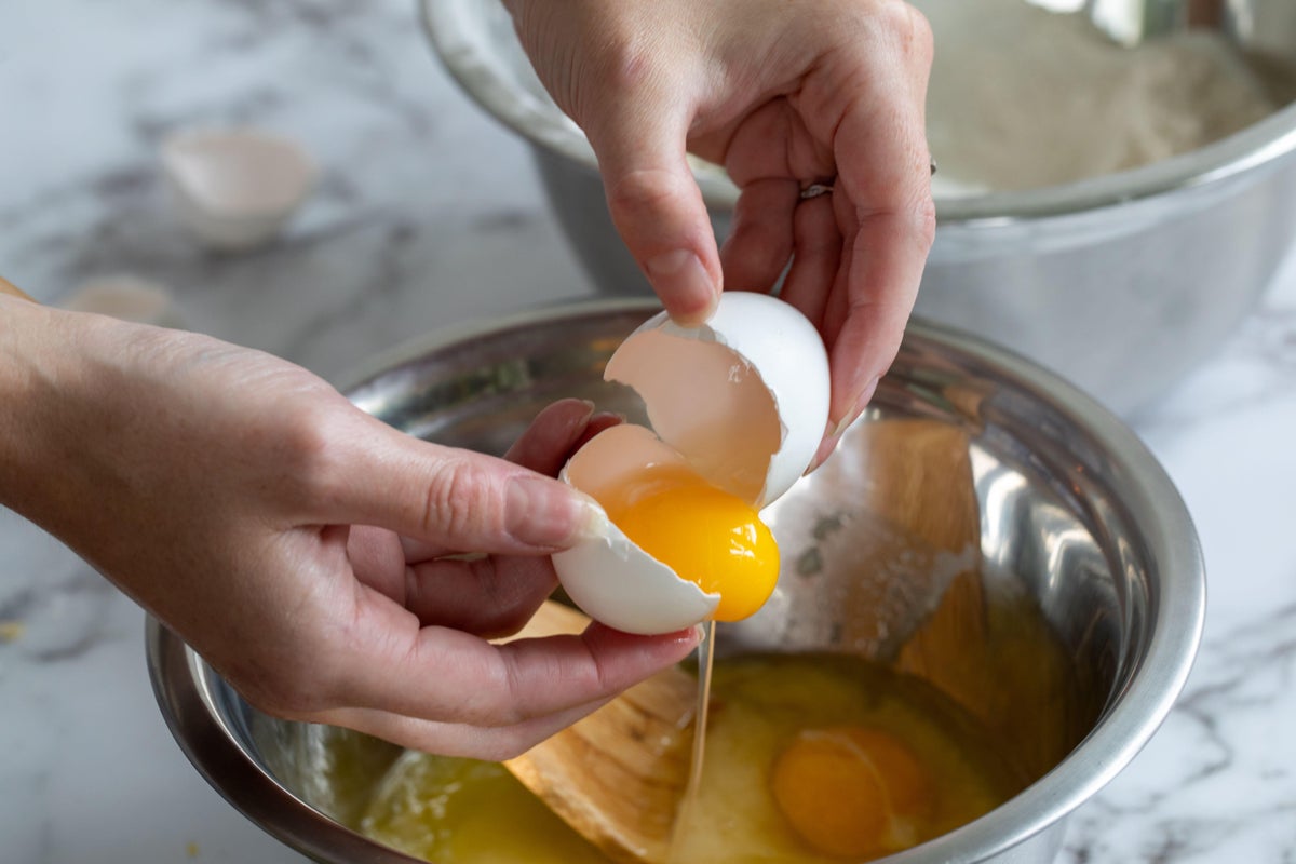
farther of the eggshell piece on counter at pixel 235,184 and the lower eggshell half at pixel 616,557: eggshell piece on counter
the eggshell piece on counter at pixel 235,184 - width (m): 0.040
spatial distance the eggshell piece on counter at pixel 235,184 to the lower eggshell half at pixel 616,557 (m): 0.336
